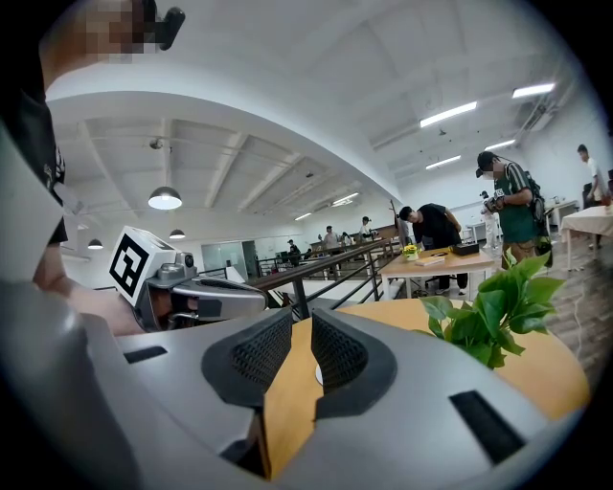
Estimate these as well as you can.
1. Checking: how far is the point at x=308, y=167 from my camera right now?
4.11 meters
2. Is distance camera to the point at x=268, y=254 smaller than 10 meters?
yep
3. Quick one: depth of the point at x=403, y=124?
2.59 meters
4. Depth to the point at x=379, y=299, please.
1.90 meters
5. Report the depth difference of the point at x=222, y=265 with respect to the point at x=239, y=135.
3.02 meters
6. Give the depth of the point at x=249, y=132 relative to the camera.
1.06 meters
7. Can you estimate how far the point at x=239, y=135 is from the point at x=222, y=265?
4.91 meters
